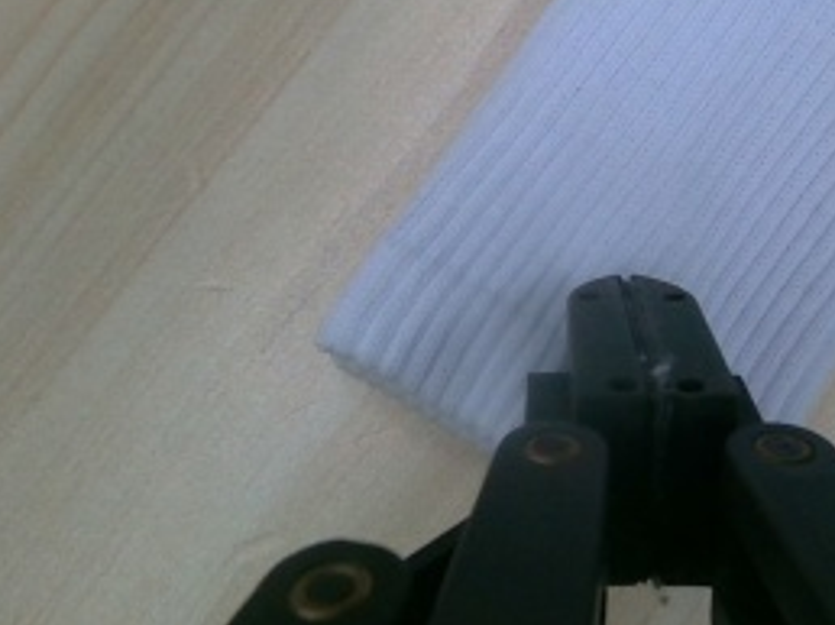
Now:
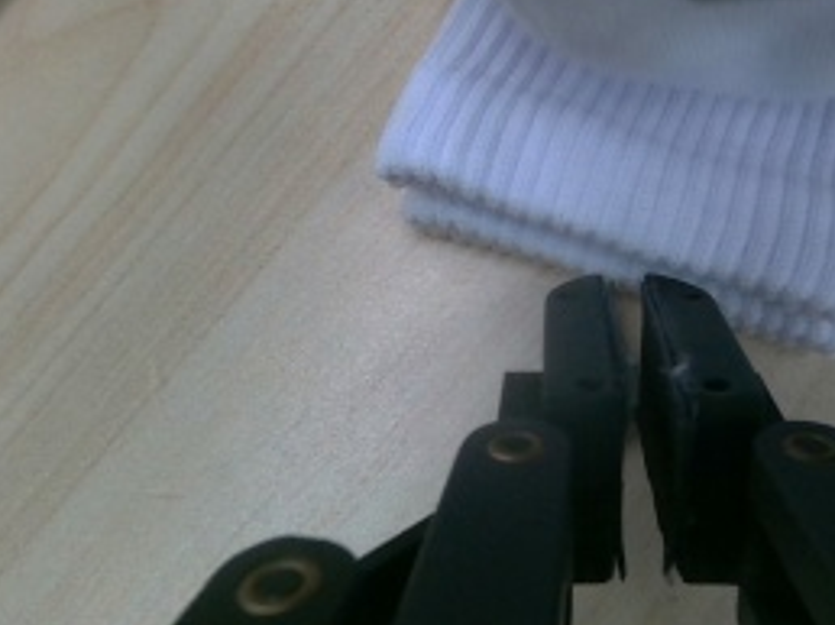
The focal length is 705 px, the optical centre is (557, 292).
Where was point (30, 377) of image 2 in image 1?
[70, 179]
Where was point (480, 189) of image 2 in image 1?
moved
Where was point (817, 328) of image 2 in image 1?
moved
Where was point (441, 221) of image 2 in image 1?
moved
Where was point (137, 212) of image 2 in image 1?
[162, 18]
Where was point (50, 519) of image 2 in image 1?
[105, 312]
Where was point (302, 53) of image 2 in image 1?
out of view
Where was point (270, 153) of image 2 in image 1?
out of view
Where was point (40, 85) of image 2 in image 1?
out of view
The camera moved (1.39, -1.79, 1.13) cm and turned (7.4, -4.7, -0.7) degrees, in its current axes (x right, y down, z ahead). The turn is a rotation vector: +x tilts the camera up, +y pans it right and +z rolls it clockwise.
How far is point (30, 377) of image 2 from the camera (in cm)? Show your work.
Same point in image 1: (70, 179)
Lens distortion: small
Without the rotation = (70, 179) rotated by (-7.4, 4.7, 0.7) degrees = (157, 269)
Parallax in x = 157 − 30 = 127 px
Pixels from centre = 157 − 557 = -400 px
Depth = (focal length × move right − pixels from centre × move ahead) / parallax = (705 × 1.39 − (-400) × 1.13) / 127 = (979.95 − (-452)) / 127 = 1431.95 / 127 = 11.3 cm
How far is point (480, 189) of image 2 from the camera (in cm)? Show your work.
Same point in image 1: it moved, so can't triangulate
Estimated depth ≈ 10.0 cm
